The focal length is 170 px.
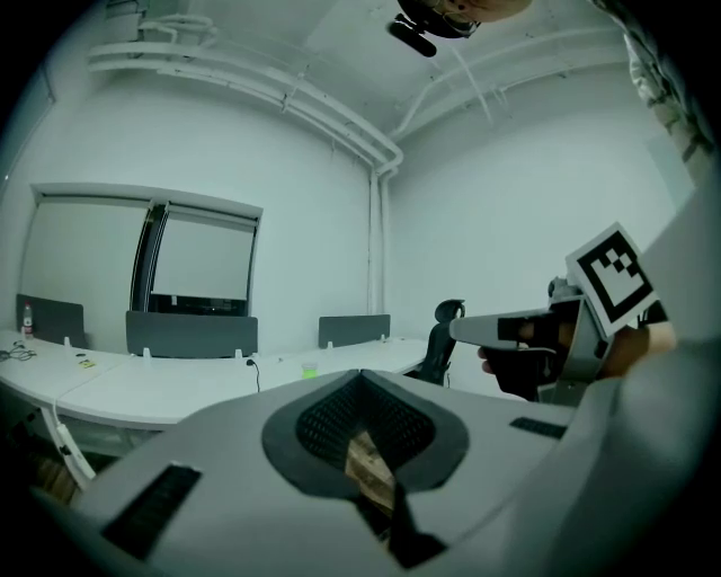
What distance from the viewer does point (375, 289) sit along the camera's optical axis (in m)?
1.673

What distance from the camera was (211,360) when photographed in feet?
2.390

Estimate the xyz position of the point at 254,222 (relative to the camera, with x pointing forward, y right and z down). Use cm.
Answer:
(115.1, -82.6, -50.9)

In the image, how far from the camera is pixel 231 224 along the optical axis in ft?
3.459

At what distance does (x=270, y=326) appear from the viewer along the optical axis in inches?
41.83

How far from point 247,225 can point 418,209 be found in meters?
1.663

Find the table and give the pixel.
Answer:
[169, 390]

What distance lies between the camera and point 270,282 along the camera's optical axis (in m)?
1.087

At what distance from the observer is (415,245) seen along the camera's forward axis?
5.677ft

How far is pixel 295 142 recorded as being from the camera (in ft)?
4.044

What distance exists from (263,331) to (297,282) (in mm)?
429

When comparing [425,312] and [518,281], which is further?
[425,312]

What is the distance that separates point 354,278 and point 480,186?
4.946 ft

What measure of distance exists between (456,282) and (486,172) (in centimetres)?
111.3

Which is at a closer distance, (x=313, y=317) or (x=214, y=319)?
(x=214, y=319)

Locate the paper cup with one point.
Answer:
(309, 372)

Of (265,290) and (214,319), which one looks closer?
(214,319)

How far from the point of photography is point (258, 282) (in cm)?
103.1

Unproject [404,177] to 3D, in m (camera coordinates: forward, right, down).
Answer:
(1.853, 0.545, -1.365)
